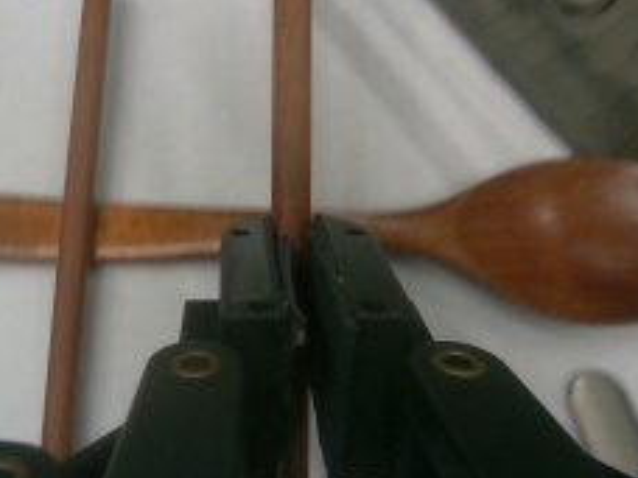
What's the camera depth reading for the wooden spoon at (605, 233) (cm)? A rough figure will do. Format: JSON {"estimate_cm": 15}
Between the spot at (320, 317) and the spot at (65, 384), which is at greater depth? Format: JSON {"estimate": "spot at (65, 384)"}
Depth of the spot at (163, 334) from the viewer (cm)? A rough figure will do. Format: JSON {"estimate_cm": 14}
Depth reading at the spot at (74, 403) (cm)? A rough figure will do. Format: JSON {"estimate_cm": 13}
